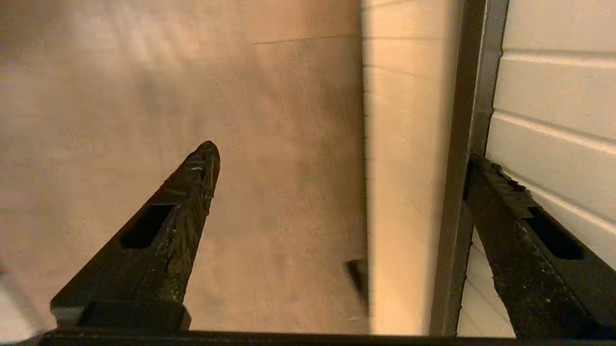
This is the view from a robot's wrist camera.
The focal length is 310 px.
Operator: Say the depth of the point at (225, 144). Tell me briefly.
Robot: Roughly 37.4 centimeters.
